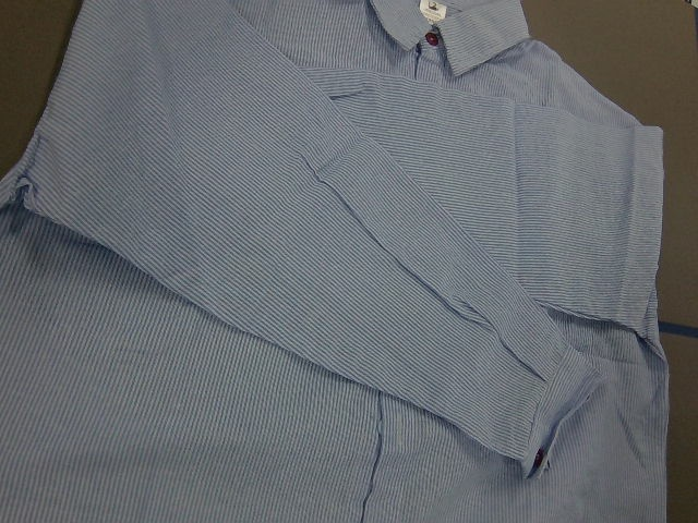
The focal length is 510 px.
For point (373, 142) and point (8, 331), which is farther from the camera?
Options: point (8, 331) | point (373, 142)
point (373, 142)
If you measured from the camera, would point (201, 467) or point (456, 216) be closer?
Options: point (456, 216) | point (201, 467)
point (201, 467)
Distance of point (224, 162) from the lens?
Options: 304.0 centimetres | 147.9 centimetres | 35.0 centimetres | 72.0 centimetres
35.0 centimetres
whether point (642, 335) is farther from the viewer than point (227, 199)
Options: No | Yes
Yes
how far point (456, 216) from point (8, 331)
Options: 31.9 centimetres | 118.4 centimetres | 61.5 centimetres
31.9 centimetres
